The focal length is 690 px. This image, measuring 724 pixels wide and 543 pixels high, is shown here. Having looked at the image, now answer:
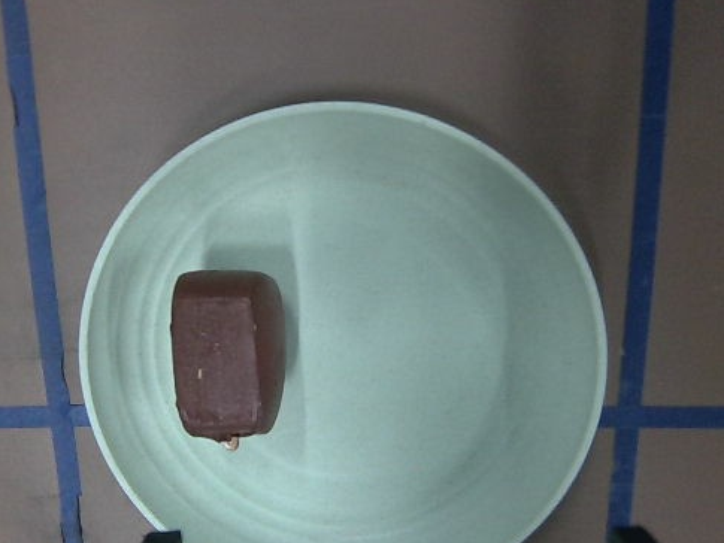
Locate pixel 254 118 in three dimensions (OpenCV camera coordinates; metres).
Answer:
(-0.038, -0.054, 0.243)

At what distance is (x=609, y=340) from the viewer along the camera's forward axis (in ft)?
0.94

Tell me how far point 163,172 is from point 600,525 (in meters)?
0.23

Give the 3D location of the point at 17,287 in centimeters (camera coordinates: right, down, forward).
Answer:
(-14.3, 0.6, 28.2)

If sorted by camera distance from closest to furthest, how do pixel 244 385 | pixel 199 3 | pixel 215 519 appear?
pixel 244 385 < pixel 199 3 < pixel 215 519

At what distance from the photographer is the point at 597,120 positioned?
26.9cm

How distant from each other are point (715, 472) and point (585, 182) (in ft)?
0.45

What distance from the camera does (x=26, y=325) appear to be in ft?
0.94

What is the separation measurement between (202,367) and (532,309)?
0.13 metres

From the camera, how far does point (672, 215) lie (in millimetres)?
275

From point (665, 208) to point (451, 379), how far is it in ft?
0.35

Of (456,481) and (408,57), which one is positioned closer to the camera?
(408,57)

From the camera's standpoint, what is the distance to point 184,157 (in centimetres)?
24.5

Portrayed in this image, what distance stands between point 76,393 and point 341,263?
5.02 inches

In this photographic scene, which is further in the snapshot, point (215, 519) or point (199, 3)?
point (215, 519)

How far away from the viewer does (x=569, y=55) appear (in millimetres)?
265

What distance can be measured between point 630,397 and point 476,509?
0.08m

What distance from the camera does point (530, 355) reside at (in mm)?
277

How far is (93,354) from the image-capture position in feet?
0.86

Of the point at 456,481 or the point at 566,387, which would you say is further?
the point at 456,481

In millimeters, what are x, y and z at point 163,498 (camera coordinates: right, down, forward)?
(-82, 94, 279)

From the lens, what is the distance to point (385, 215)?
27.2 cm

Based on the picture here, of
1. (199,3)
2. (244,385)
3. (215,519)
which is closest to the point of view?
(244,385)
